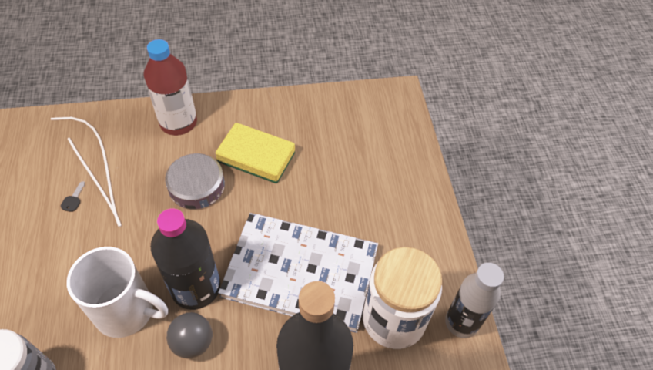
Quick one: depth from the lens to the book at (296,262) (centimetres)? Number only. 81.2
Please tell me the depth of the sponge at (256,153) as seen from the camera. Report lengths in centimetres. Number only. 90.6
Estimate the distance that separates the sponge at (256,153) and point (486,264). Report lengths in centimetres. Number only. 40.1
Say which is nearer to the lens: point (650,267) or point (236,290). point (236,290)
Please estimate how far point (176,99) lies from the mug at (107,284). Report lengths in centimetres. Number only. 29.1
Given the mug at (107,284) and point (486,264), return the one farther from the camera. mug at (107,284)
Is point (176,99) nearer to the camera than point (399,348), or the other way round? point (399,348)
